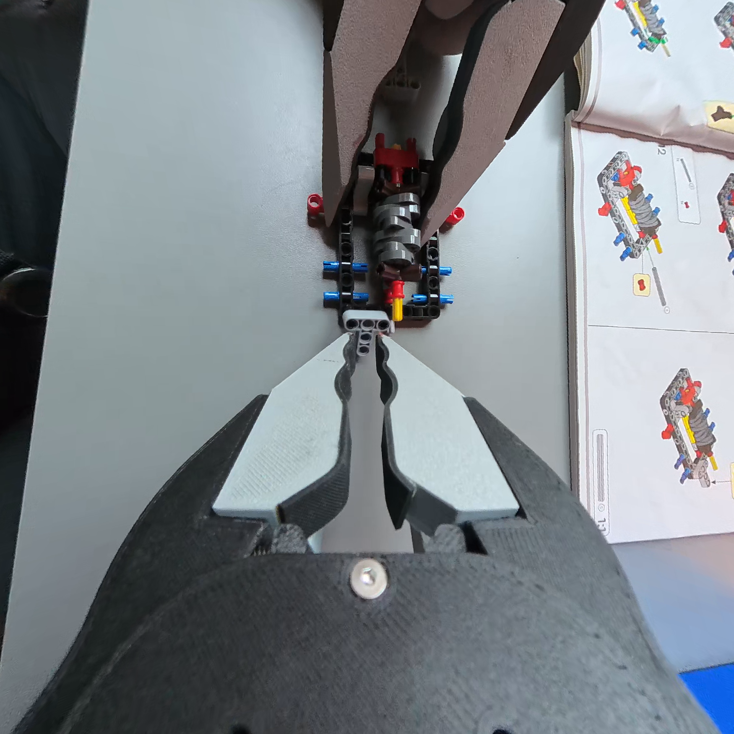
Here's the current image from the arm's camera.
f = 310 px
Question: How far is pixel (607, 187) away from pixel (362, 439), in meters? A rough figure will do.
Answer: 0.22 m

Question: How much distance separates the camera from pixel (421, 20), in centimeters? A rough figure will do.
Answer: 14 cm

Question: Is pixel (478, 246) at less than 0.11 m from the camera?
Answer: nope

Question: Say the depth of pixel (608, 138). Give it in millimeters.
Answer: 201 mm

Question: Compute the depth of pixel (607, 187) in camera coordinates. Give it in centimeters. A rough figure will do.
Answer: 20 cm

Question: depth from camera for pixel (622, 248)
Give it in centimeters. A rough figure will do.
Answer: 20 cm

